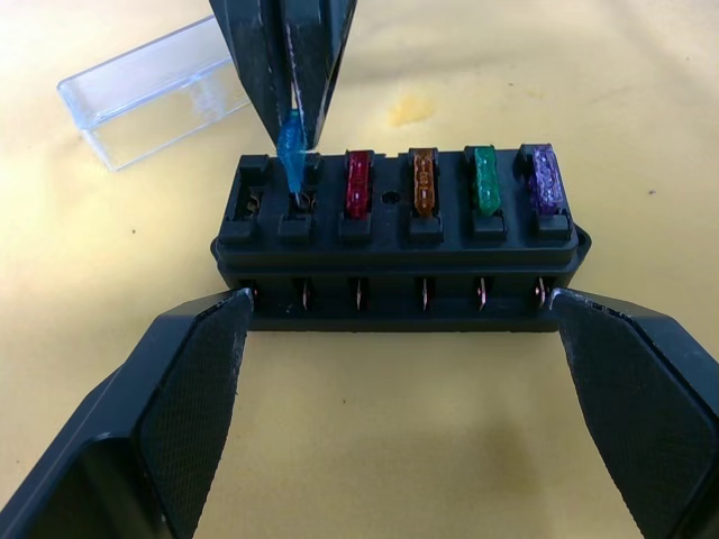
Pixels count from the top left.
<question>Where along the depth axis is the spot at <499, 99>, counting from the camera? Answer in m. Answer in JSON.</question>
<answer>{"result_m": 0.186}</answer>
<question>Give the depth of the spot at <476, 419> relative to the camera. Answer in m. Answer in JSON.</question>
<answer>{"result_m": 0.114}</answer>
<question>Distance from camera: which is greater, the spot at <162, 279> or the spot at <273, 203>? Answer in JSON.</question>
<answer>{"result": "spot at <162, 279>"}</answer>
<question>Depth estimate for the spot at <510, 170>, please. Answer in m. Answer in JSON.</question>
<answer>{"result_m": 0.126}</answer>
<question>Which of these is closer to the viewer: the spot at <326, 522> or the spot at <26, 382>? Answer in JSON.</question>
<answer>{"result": "spot at <326, 522>"}</answer>
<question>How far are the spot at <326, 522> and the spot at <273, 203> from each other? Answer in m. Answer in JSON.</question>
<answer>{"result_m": 0.082}</answer>
